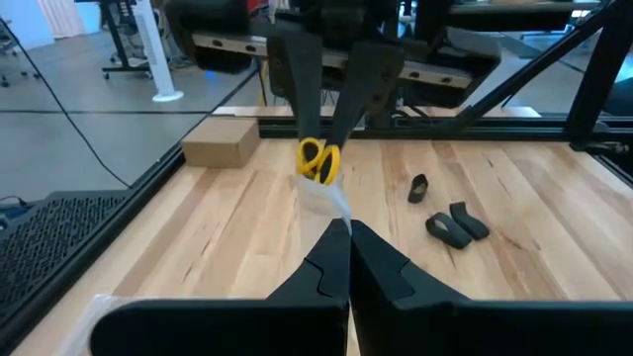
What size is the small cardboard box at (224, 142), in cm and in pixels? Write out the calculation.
True size ~ 13.6 cm
Endpoints: (182, 142), (258, 142)
Apparent size = 258 - 182 = 76 px
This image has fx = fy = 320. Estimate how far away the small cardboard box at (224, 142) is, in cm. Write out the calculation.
Distance from the camera = focal length * true size / apparent size = 320 * 13.6 / 76 = 57.3 cm
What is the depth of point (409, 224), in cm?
42.3
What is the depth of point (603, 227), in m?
0.40
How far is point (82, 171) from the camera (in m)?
2.12
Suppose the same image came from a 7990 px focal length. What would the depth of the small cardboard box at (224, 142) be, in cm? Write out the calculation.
Distance from the camera = focal length * true size / apparent size = 7990 * 13.6 / 76 = 1429.8 cm
